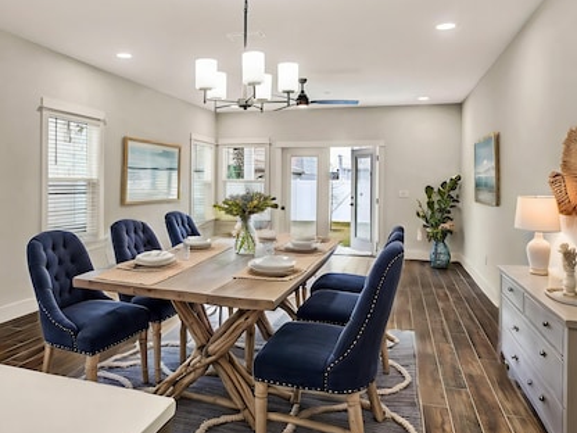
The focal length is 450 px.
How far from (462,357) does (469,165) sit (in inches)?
147

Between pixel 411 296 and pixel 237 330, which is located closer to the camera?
pixel 237 330

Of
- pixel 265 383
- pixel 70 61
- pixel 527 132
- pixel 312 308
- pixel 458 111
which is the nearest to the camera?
pixel 265 383

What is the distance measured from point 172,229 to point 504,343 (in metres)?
2.66

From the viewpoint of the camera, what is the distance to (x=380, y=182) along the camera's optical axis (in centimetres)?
757

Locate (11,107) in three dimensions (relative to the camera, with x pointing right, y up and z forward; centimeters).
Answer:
(-244, 96, 380)

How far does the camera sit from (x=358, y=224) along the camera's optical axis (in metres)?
8.34

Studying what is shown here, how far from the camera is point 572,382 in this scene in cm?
200

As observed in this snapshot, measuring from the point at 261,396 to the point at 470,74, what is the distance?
182 inches

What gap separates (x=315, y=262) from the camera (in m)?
2.75

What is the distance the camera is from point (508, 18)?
358 centimetres

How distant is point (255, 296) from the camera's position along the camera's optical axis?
201 centimetres

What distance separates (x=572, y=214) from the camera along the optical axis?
2.82 meters

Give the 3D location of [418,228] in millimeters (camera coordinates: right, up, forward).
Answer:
(2058, -177, 7473)

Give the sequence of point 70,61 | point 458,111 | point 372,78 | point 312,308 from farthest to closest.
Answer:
point 458,111 → point 372,78 → point 70,61 → point 312,308

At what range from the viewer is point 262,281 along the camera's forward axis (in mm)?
2308

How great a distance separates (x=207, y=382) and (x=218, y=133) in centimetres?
595

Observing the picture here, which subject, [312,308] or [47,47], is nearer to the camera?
[312,308]

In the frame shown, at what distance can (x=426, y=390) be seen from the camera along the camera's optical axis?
2.88 m

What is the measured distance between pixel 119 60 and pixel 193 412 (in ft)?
11.9

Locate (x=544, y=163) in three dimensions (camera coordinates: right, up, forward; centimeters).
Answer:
(178, 38, 331)

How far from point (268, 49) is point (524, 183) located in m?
2.50

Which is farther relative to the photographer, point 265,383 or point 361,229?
point 361,229
